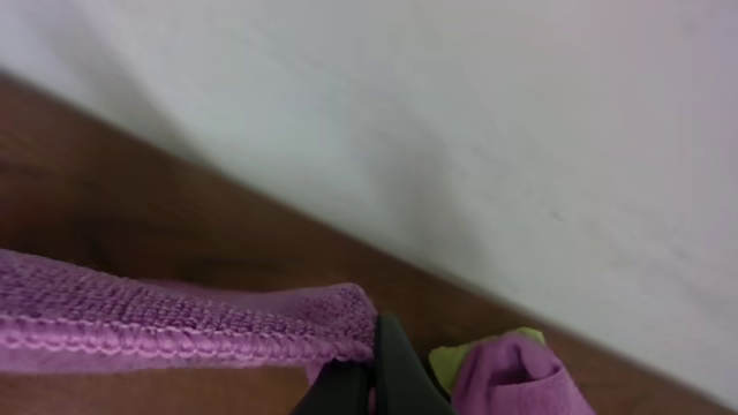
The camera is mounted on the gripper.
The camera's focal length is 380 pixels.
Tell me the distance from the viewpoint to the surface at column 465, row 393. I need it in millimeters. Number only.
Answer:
343
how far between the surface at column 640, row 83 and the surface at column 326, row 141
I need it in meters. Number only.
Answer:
0.253
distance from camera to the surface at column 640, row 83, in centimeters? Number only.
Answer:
25.8
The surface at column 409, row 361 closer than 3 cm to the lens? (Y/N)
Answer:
N
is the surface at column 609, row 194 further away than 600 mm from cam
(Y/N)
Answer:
N
